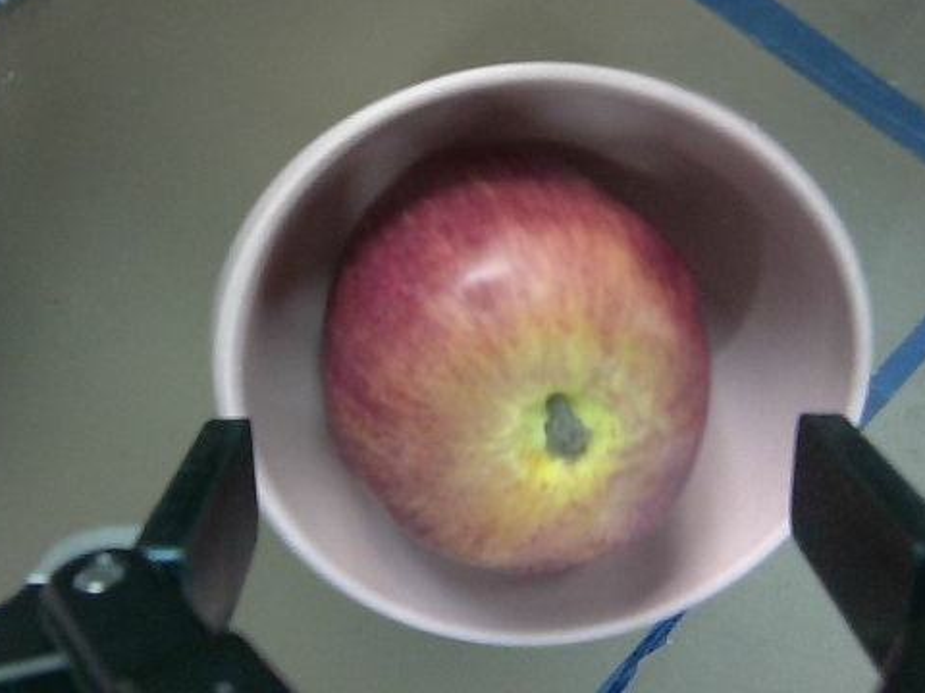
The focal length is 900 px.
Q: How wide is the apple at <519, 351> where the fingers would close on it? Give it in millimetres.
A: 77
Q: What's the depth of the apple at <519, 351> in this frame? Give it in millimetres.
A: 165
